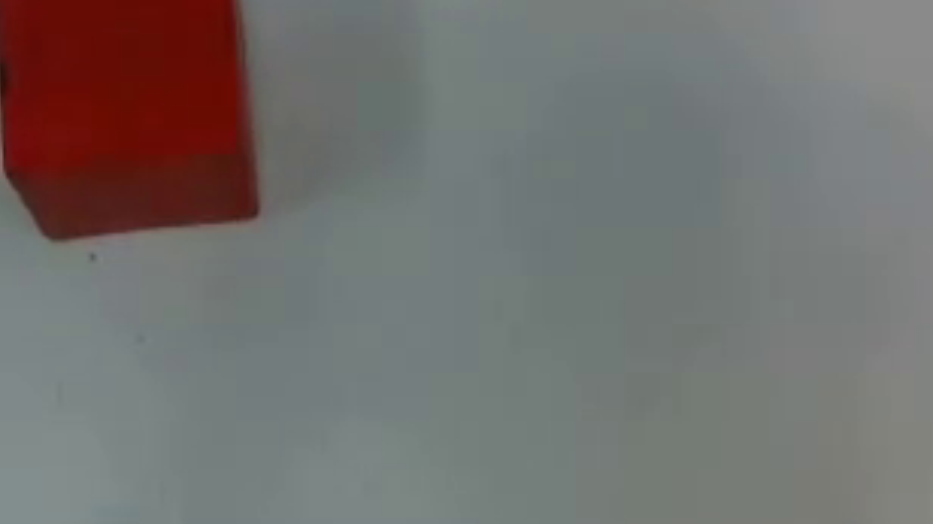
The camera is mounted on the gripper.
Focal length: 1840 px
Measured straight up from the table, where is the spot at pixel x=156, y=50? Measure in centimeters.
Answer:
It's 5.0 cm up.
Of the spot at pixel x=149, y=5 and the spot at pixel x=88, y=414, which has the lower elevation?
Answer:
It's the spot at pixel x=88, y=414.
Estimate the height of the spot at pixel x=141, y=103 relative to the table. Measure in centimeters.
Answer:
Its height is 5.1 cm.
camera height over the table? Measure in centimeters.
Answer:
The camera is at 39.7 cm.
